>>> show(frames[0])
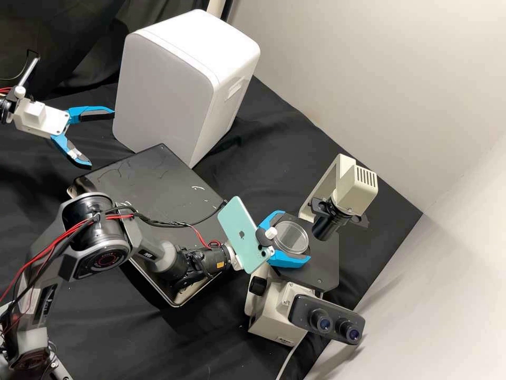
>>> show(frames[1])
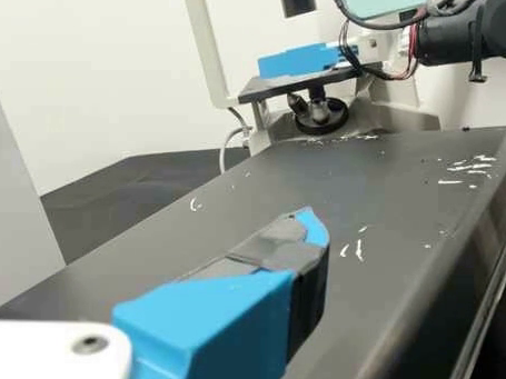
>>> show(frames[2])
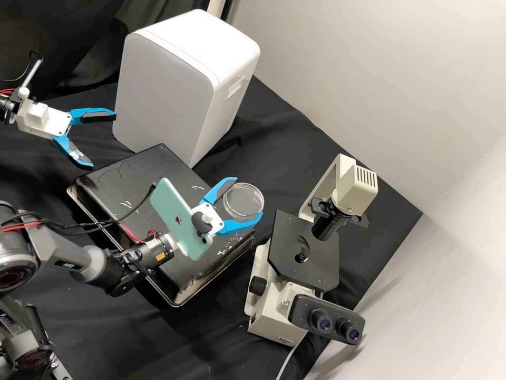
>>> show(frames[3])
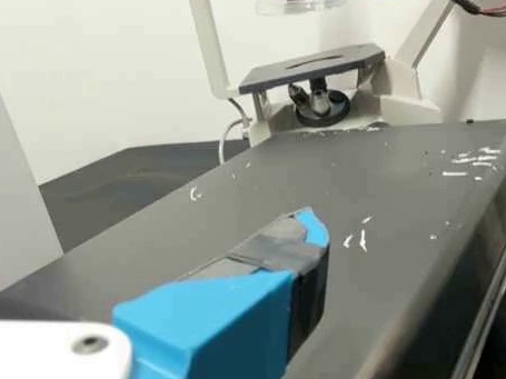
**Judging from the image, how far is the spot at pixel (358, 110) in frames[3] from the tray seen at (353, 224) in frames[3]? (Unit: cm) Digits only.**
36.8

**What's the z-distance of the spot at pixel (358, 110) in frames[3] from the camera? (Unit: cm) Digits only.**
63.4

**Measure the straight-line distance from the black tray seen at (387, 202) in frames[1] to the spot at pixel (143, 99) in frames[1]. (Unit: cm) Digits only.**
88.7

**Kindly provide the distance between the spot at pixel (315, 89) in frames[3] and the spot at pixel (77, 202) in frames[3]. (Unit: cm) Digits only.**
48.6

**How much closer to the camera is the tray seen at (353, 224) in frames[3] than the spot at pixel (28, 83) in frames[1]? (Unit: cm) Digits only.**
76.7

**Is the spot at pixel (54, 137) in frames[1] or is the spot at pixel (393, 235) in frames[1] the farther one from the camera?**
spot at pixel (54, 137) in frames[1]

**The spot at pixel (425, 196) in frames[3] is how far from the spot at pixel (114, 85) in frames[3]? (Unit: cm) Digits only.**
96.6

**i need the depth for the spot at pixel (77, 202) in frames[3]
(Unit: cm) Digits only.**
87.4

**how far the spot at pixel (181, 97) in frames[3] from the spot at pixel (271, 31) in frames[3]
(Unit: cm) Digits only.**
28.6

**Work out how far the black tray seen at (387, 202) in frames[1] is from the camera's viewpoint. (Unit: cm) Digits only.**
32.7

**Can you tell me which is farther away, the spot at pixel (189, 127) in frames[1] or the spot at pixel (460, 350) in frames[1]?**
spot at pixel (189, 127) in frames[1]

